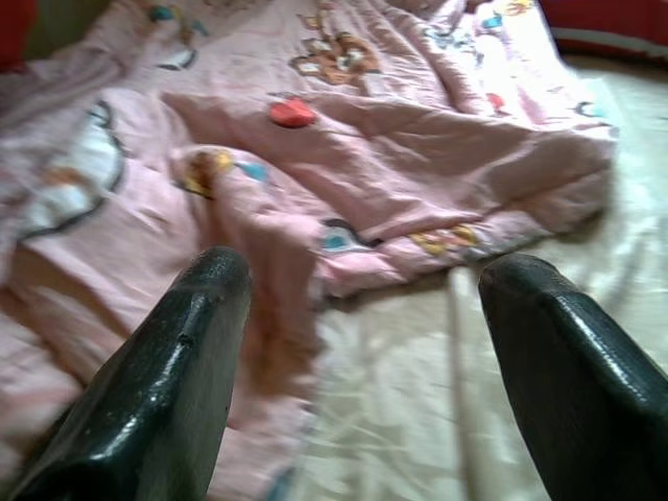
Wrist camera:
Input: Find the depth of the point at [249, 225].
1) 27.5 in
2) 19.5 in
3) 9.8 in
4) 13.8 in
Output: 4) 13.8 in
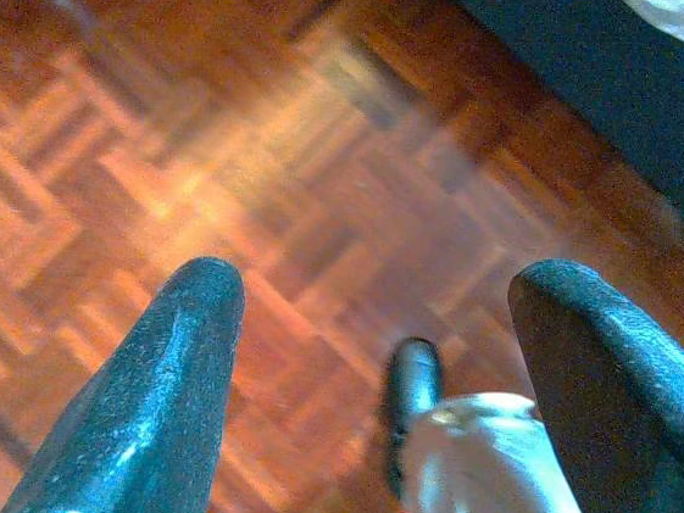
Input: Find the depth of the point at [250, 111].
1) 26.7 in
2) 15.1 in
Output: 1) 26.7 in
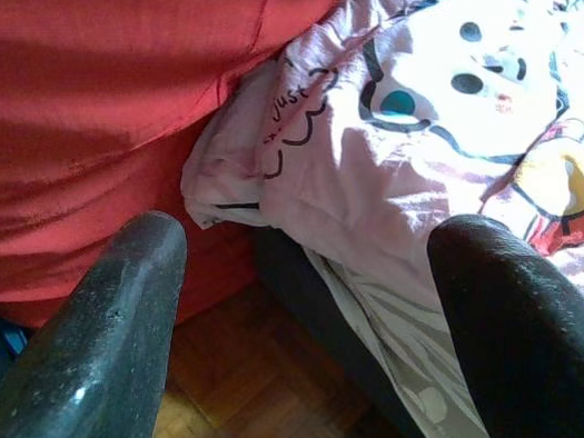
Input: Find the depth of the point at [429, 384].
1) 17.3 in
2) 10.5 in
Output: 1) 17.3 in
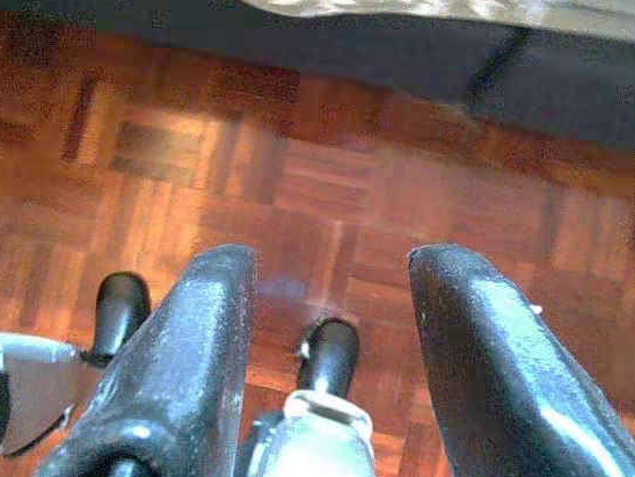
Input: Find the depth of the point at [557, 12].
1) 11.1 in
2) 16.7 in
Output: 2) 16.7 in
